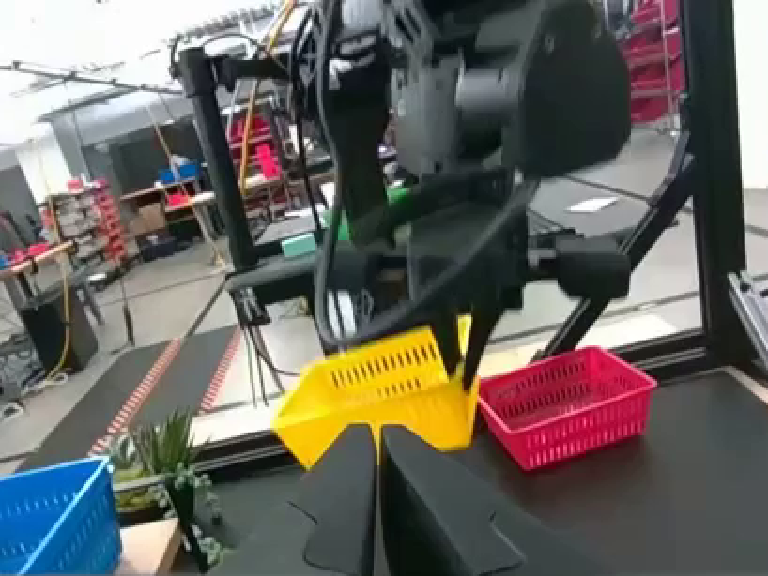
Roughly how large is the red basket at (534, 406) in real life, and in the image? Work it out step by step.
Real size: about 15.9 cm
Edges: (493, 430), (650, 379)
Size in the image = sqrt((650 - 493)^2 + (430 - 379)^2) = 165 px
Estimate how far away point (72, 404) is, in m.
3.63
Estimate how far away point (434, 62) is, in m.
0.32
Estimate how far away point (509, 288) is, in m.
0.36
